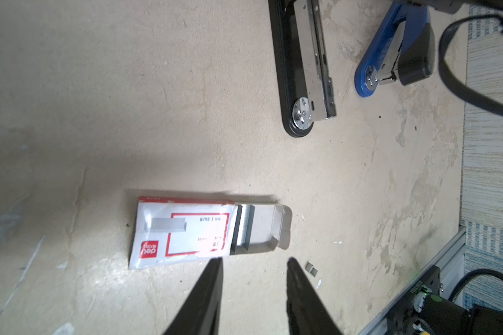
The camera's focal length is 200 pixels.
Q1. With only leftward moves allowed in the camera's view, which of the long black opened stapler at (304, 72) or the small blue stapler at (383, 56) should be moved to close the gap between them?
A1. The small blue stapler

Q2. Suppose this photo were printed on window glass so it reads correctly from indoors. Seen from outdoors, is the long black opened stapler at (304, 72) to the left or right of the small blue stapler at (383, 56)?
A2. Right

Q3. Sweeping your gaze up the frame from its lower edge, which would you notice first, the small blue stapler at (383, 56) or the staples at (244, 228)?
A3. The staples

